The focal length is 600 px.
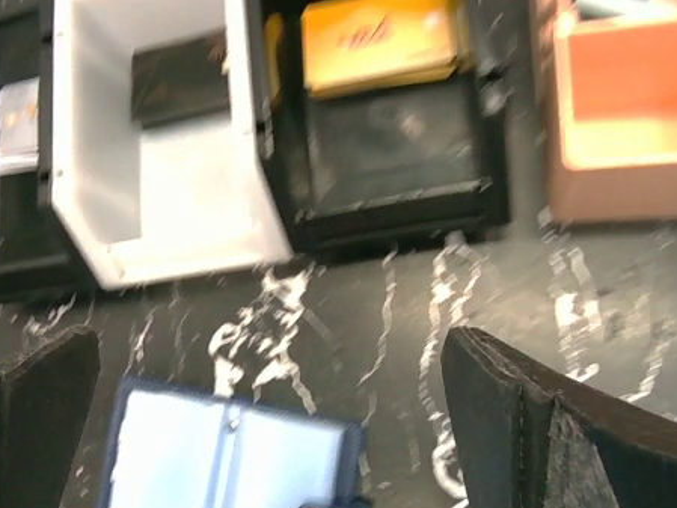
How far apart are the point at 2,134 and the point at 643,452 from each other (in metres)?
0.462

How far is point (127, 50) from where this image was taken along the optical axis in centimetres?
39.6

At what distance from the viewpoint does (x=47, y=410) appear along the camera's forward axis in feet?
0.369

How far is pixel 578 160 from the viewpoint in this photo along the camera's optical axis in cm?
25.5

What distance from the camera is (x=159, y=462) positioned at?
0.344 meters

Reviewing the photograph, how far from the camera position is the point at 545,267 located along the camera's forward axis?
32.9 centimetres

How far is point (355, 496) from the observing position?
323mm

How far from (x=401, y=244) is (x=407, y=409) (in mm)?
93

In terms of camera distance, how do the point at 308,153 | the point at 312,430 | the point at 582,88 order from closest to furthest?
the point at 582,88 < the point at 312,430 < the point at 308,153

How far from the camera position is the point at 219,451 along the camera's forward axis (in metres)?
0.337

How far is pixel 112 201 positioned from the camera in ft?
1.176

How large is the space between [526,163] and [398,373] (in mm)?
139

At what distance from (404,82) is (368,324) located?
147 mm

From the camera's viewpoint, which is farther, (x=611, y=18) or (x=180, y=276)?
(x=180, y=276)

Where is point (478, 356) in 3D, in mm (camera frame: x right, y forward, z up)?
(29, 123, -21)

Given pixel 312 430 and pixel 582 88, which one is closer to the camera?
pixel 582 88

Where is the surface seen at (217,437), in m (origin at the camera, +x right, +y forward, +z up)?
(-0.071, 0.339, -0.107)

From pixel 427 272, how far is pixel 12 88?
33.1 centimetres

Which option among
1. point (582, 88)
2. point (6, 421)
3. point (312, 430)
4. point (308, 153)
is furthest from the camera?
point (308, 153)

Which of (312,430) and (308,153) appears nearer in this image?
(312,430)

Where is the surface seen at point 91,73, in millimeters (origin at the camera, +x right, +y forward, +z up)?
(-152, 357, 111)

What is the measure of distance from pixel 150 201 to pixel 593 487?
0.358 m

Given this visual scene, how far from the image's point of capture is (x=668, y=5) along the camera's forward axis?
13.29 inches
